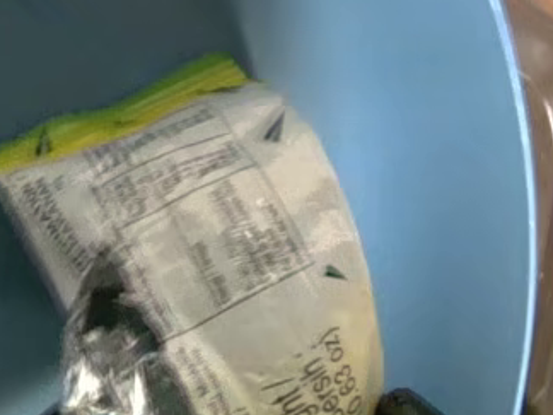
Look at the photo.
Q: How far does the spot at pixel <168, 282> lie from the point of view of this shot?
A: 7.0 centimeters
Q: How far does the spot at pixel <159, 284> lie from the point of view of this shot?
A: 7.0 centimeters
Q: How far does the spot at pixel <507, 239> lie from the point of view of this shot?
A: 11.3 centimeters
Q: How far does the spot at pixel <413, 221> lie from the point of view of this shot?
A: 12.1 centimeters
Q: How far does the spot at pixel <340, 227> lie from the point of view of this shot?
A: 8.0 centimeters
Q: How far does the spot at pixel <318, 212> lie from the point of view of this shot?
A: 7.9 centimeters
